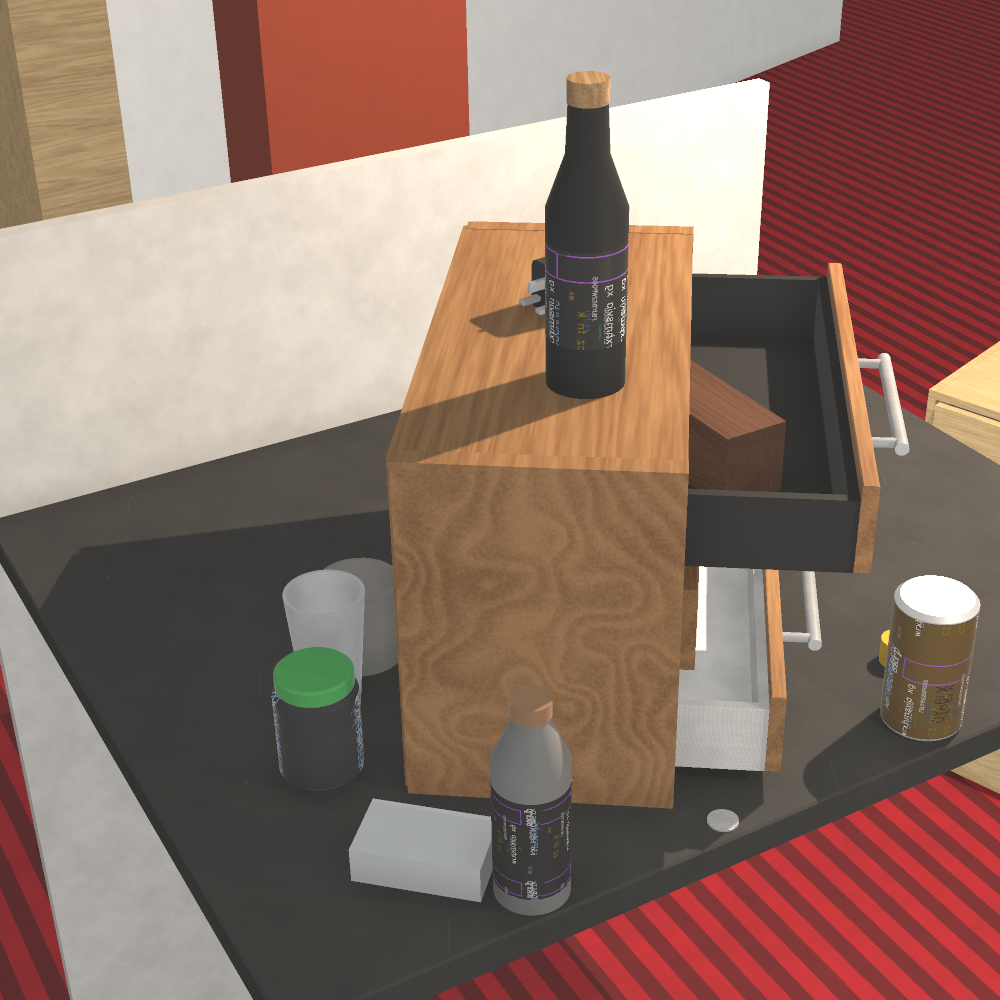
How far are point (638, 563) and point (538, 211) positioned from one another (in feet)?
2.480

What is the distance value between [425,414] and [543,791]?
285 millimetres

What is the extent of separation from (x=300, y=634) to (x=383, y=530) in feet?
1.046

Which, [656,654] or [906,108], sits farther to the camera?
[906,108]

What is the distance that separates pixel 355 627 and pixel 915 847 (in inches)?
55.46

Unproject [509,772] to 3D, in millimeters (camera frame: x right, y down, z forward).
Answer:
(6, 185, 1142)

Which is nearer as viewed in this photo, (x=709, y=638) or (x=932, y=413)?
(x=709, y=638)

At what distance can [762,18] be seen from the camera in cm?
572.9

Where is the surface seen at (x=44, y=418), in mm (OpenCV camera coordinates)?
(-449, -80, 1661)

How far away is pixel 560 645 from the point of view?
122.7cm

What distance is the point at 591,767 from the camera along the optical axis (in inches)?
50.48

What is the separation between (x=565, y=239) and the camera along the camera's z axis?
118.2cm

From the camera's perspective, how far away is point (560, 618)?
121.5 cm

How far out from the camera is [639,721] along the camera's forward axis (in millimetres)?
1255

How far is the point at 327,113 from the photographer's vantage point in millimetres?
2344

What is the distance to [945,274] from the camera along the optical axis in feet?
14.109

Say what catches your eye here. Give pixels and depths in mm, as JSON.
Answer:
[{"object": "bottle", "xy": [531, 807], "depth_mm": 1148}]

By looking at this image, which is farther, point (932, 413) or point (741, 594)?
point (932, 413)
